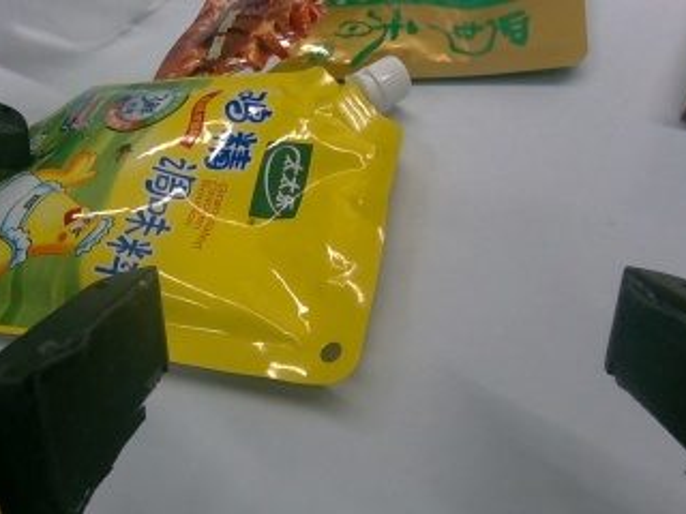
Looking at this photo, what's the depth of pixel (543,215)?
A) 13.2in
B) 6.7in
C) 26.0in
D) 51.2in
B
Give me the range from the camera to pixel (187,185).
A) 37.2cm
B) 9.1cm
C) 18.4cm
C
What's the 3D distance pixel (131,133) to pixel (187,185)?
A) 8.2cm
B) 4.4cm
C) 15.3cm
B
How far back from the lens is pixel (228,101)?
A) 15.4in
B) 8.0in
B
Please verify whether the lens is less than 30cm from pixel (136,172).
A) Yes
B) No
A
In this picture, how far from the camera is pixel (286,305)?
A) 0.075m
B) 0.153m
B
